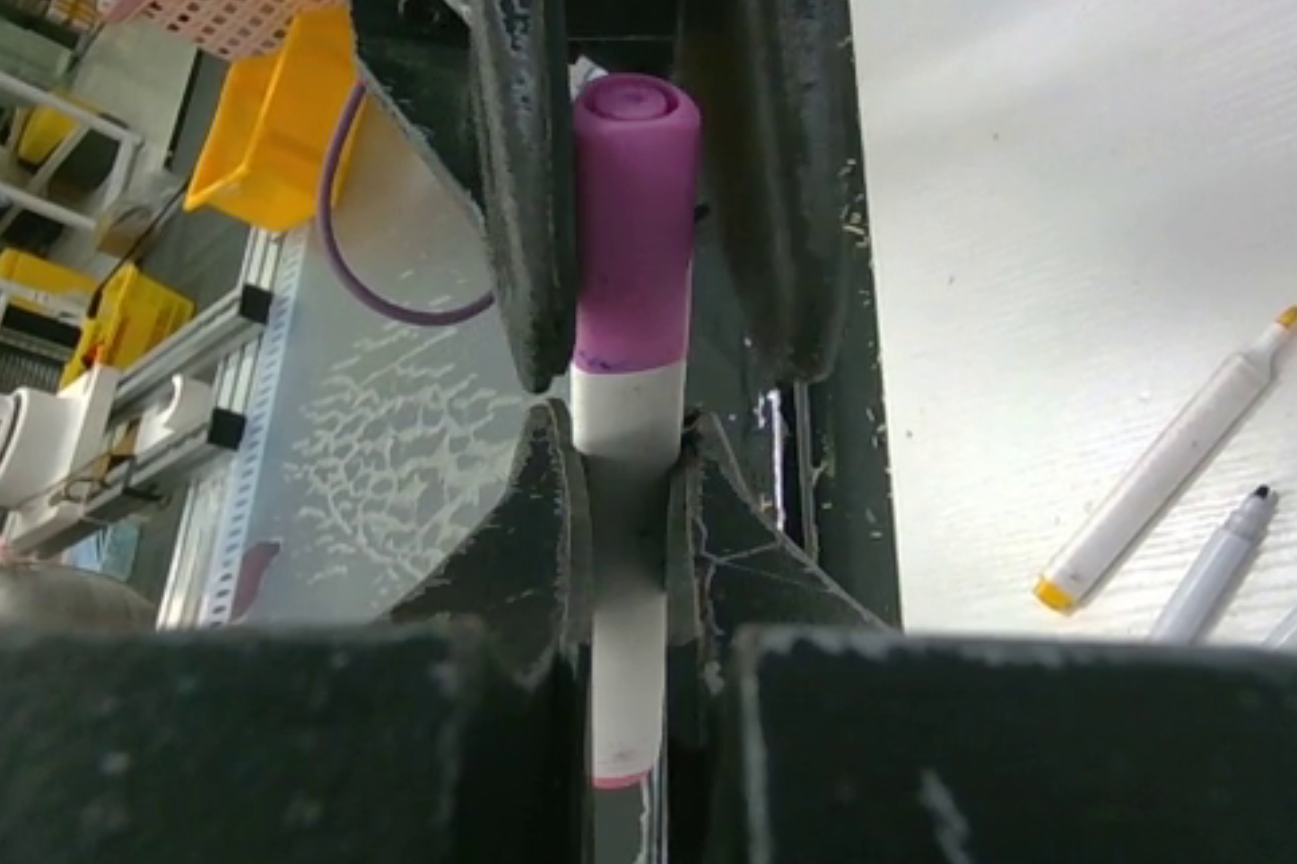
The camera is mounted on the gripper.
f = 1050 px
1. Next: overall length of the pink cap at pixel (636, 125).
3.0 cm.
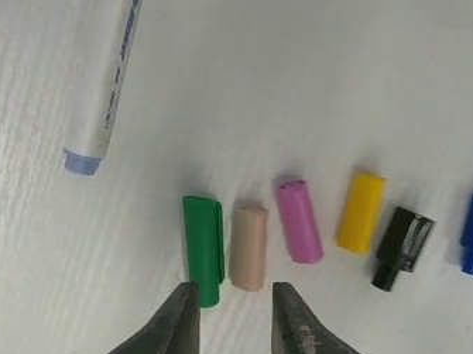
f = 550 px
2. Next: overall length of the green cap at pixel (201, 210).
4.1 cm.
